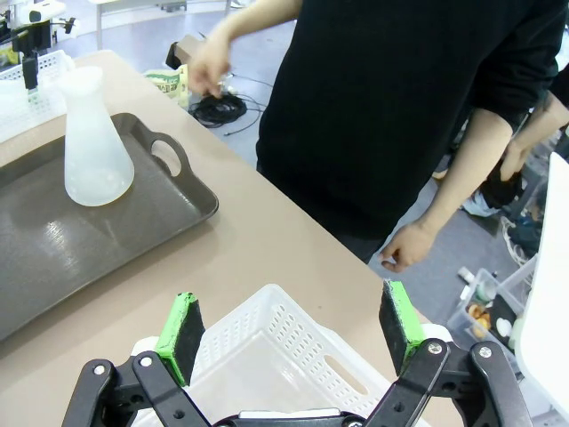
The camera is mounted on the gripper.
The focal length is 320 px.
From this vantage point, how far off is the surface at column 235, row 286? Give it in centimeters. ~36.0 cm.
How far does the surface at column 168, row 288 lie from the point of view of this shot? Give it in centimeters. ~34.0 cm.
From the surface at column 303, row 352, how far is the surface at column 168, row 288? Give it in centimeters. ~16.4 cm.
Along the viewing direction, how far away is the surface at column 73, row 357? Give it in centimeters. ~26.1 cm.
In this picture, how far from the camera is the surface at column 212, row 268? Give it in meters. ~0.369 m.
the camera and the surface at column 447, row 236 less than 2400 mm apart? Yes.
